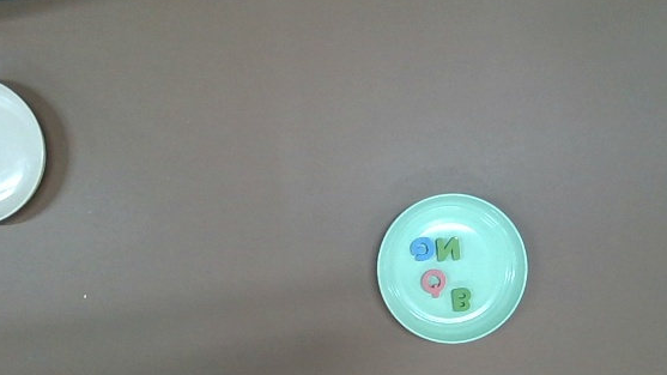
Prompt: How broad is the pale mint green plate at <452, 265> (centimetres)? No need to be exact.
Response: roughly 20 centimetres

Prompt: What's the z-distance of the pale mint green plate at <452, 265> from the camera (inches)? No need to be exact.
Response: roughly 25 inches

